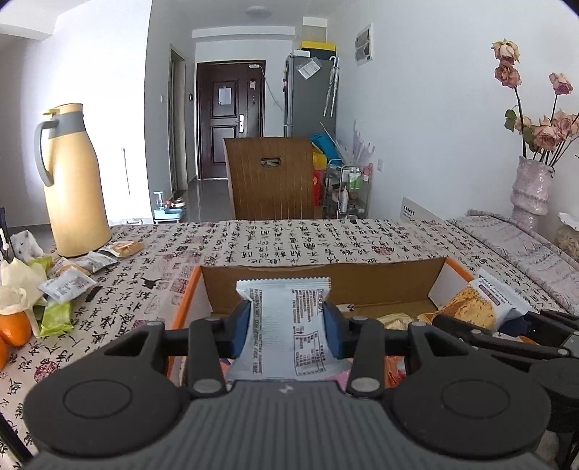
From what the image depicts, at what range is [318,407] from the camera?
51 mm

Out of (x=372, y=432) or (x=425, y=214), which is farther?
(x=425, y=214)

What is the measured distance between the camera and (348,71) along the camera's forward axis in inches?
88.22

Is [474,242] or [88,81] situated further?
[88,81]

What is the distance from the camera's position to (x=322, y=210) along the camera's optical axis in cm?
207.8

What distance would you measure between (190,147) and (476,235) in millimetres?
4200

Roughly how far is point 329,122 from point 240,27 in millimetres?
2453

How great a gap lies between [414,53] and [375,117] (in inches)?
27.52

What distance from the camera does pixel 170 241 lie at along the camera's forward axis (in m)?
0.516

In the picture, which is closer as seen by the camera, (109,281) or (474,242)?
(109,281)

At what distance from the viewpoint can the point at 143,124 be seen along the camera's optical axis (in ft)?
7.039

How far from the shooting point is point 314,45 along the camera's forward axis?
99.63 inches

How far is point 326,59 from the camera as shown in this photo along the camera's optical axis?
252.6cm

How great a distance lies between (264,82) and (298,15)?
55.51 inches

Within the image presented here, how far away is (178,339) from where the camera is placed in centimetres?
8.8

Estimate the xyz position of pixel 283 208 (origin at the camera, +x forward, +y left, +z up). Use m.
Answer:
(1.184, 0.017, 0.144)

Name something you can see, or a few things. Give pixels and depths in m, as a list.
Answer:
- white snack packet [286, 325]: 0.126 m
- open cardboard box [374, 284]: 0.329 m
- yellow thermos jug [74, 181]: 0.394 m
- wooden chair [271, 177]: 1.127 m

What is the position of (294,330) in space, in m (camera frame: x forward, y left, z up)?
(0.125, -0.003, -0.043)
